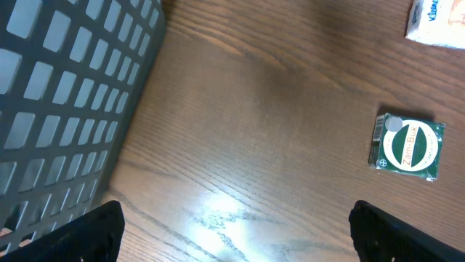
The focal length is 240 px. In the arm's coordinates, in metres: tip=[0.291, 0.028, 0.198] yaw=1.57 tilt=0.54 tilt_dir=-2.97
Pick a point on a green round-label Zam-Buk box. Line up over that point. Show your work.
Green round-label Zam-Buk box: at (407, 137)
Spot straight below the gripper: (250, 171)
Gap right in the picture ≈ 0.174 m
Gap up in the picture ≈ 0.041 m
Picture right, in the arm's axes = (cos(yaw), sin(yaw)) = (cos(1.57), sin(1.57)) = (0.001, 1.000)
Picture up, in the arm's axes = (-sin(yaw), cos(yaw)) = (-1.000, 0.001)
Move = gap right × picture right + gap up × picture up = 0.174 × (0.001, 1.000) + 0.041 × (-1.000, 0.001) = (-0.041, 0.174) m
New position = tip + move = (0.291, 0.028) + (-0.041, 0.174) = (0.250, 0.202) m
Length of the move = √((-0.041)² + 0.174²) = 0.179 m
Lined up already (within 0.02 m)? 0.179 ≥ 0.02, so no
